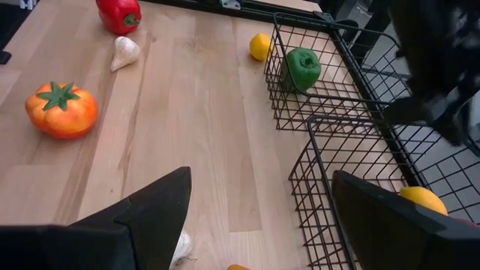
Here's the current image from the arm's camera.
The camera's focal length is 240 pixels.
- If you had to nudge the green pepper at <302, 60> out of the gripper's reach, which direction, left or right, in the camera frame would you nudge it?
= right
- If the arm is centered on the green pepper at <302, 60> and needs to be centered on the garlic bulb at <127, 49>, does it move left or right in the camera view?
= left
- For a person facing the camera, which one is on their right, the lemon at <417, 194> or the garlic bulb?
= the garlic bulb
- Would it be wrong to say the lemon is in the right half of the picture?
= no
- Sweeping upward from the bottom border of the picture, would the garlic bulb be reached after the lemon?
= yes
